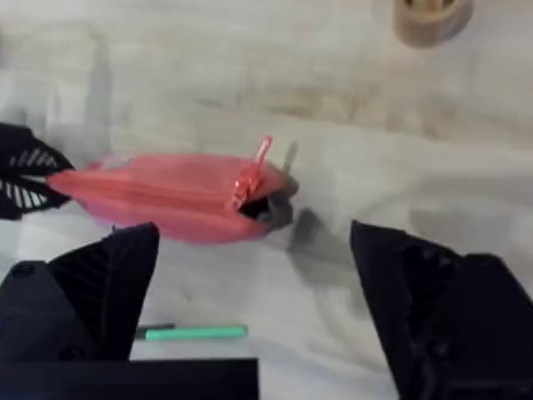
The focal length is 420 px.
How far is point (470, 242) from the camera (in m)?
0.38
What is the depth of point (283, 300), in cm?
42.3
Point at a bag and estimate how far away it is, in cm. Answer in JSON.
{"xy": [212, 197], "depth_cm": 36.1}
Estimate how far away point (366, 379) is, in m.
0.40
